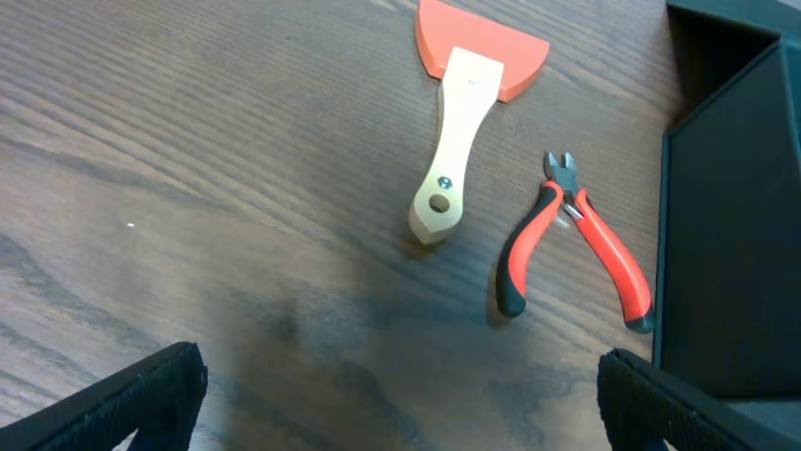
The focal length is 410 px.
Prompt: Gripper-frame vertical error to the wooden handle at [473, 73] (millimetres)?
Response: Go 48 mm up.

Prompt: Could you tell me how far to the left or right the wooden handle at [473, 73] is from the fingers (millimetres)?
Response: Around 42 mm right.

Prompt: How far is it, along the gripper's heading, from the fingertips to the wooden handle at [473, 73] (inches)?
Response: Approximately 7.4 in.

